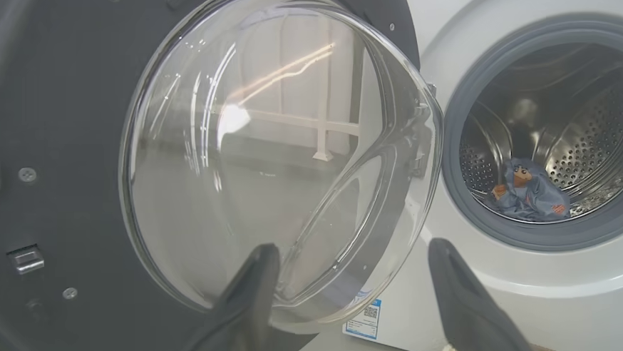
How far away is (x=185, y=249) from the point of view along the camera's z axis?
25.6 cm

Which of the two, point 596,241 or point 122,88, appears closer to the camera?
point 122,88

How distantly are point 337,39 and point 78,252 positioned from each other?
236 mm

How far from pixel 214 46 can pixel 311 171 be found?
0.118 metres

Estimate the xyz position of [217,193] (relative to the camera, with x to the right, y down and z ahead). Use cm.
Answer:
(-6.5, 1.4, 25.6)

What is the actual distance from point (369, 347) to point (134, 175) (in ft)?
2.054

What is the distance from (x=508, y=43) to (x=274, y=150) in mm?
371

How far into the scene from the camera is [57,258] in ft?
0.699

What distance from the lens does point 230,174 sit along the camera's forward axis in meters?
0.258

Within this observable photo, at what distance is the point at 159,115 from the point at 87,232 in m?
0.081

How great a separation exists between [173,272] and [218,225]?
1.83 inches

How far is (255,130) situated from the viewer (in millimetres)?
265

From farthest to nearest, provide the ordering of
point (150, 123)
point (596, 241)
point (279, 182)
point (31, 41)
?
point (596, 241) → point (279, 182) → point (150, 123) → point (31, 41)

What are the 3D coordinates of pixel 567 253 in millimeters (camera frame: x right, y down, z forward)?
(407, 122, 492)

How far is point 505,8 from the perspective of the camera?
1.448ft

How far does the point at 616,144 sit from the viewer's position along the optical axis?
44.8 cm

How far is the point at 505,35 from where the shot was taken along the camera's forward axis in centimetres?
44.9

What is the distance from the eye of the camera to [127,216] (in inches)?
9.26

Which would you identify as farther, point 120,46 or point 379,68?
point 379,68

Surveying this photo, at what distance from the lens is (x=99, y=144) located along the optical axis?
0.217 m

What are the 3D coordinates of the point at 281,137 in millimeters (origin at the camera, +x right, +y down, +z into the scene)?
(-22, -29, 280)

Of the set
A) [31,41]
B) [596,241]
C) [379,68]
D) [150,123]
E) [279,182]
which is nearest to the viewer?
[31,41]
